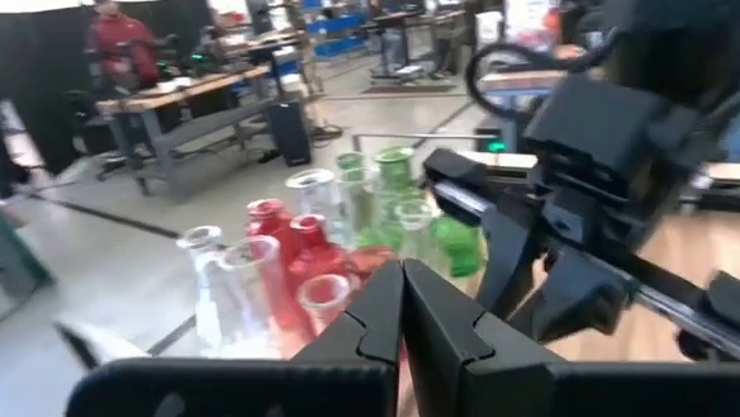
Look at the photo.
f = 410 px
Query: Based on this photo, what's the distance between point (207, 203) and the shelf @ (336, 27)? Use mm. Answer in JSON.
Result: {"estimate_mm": 3070}
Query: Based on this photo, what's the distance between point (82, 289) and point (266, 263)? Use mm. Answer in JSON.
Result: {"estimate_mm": 2678}
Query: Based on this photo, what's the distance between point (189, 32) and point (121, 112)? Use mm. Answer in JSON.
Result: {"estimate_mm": 1454}
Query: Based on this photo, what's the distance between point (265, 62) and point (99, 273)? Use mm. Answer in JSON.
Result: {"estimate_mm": 2657}
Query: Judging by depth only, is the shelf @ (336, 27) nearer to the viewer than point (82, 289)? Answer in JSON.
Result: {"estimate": false}
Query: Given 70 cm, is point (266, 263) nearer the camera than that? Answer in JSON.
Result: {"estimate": true}
